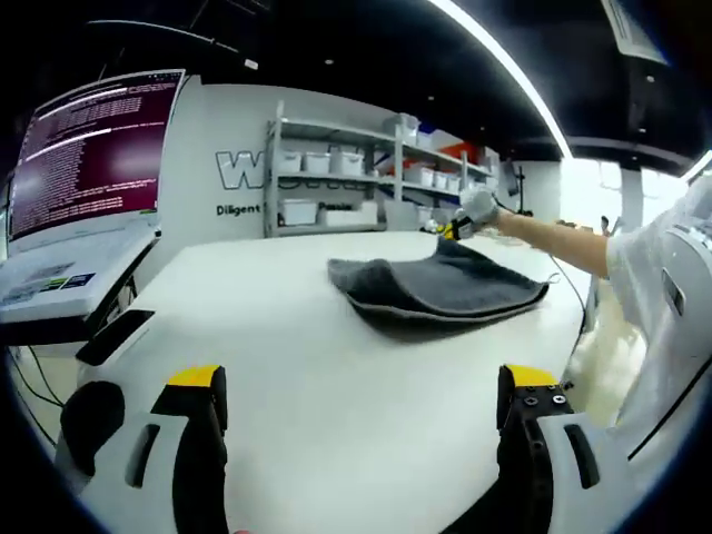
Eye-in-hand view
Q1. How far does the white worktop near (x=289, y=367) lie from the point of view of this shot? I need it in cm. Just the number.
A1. 20.4

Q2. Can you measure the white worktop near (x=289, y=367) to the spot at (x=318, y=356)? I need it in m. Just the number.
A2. 0.034

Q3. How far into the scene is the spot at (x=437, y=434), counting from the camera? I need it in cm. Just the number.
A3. 12.9

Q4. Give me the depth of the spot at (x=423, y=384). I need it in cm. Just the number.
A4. 18.5

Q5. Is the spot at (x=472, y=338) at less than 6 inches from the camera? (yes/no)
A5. no

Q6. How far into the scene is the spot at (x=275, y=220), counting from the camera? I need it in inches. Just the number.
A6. 83.5

